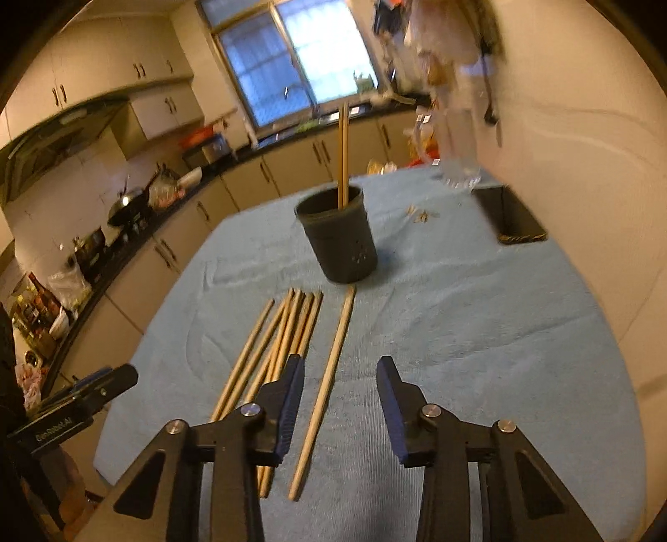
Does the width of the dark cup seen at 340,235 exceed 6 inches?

Nope.

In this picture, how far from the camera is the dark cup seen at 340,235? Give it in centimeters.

Maybe 26.9 centimeters.

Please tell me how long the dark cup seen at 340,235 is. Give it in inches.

4.8 inches.

